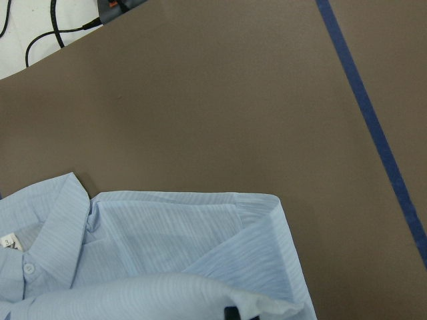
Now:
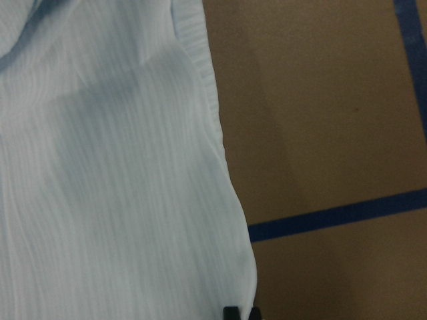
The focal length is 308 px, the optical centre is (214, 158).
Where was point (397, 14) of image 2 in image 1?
[417, 245]
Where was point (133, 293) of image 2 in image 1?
out of view
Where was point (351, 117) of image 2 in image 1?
[398, 307]
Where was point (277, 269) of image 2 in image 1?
out of view
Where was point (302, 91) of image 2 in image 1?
[365, 291]
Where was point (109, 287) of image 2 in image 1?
out of view
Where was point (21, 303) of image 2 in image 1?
out of view
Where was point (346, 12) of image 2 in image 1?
[385, 244]
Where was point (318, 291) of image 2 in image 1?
out of view
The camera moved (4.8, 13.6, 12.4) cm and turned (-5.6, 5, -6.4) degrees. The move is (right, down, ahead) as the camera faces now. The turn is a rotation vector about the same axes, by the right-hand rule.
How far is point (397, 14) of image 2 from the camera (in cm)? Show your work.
In image 1: (417, 245)
Lens distortion: small
Corrected for the turn = (417, 245) rotated by (5.6, -5, 6.4) degrees = (368, 229)
Disparity in y = 229 − 14 = 215 px
Pixels from centre = 229 − 158 = 71 px
Depth = (focal length × move down − pixels from centre × move ahead) ÷ disparity = (308 × 13.6 − 71 × 12.4) ÷ 215 = (4188.8 − 880.4) ÷ 215 = 3308.4 ÷ 215 = 15.4 cm
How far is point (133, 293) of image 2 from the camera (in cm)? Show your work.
In image 1: out of view, so can't triangulate
Depth by eye ≈ 17.4 cm
